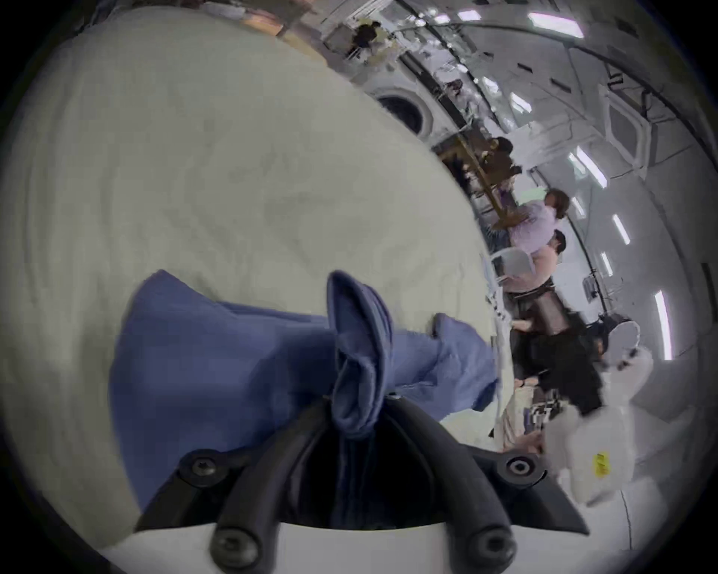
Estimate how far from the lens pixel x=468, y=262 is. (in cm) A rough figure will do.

55 centimetres.

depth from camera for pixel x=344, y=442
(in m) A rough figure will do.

0.07 metres.

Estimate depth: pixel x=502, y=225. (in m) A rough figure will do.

1.32 metres.

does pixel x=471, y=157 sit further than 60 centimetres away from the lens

Yep.

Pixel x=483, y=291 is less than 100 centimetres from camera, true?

Yep.

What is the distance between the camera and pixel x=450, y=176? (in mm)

960 millimetres.

